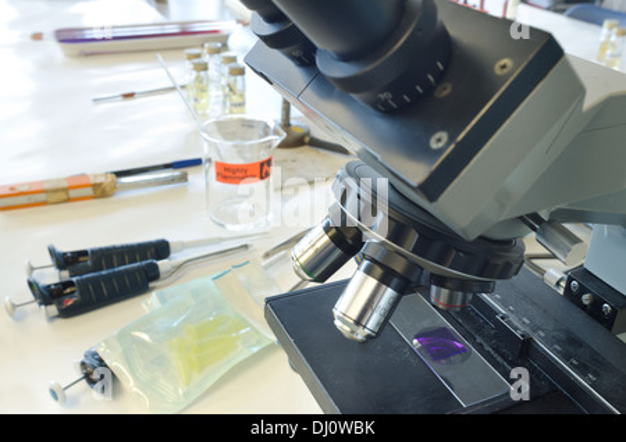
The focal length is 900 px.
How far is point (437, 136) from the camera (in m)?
0.418
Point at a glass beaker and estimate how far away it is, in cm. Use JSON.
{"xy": [239, 170], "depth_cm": 73.9}
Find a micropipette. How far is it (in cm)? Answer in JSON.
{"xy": [107, 284], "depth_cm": 65.7}
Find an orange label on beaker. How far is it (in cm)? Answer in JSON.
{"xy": [242, 171], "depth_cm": 74.1}
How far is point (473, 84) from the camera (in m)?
0.416
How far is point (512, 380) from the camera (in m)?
0.528
